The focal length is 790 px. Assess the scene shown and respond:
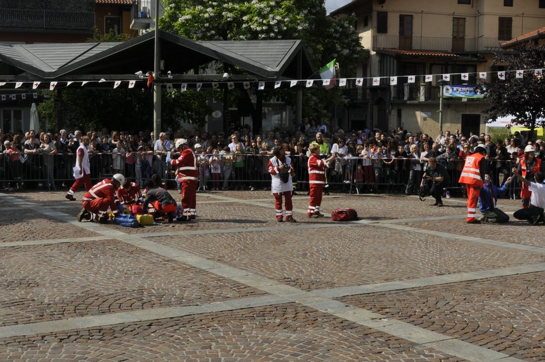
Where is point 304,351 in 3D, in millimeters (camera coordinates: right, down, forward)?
(287, 1536, 7065)

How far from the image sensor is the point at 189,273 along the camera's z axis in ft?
35.2

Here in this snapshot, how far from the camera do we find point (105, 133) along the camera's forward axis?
30.7 m

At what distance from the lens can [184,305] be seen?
28.9 ft

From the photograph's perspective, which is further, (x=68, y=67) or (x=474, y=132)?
(x=474, y=132)

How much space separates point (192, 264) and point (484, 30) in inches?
1930

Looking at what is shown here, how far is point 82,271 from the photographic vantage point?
35.4 feet

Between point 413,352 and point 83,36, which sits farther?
point 83,36

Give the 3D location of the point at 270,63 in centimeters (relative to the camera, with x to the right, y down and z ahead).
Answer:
(-7, -387, 2595)

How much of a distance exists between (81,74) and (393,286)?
19500 millimetres

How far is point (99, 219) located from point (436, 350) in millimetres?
10025

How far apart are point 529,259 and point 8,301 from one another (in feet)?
24.8

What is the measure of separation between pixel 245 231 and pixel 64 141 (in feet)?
35.9

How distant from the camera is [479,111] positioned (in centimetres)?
5272

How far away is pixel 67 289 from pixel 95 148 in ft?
48.0

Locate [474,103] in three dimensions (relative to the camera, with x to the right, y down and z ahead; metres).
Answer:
(13.48, -5.18, 52.38)

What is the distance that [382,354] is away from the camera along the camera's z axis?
6969mm

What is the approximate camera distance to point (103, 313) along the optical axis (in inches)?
332

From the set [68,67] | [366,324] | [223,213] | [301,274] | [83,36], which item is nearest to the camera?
[366,324]

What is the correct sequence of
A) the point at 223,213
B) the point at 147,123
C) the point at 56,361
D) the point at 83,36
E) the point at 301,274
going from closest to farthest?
1. the point at 56,361
2. the point at 301,274
3. the point at 223,213
4. the point at 147,123
5. the point at 83,36

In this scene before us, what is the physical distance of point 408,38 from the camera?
5605cm

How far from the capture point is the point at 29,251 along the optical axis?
12.5 metres

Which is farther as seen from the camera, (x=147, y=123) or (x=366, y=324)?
(x=147, y=123)
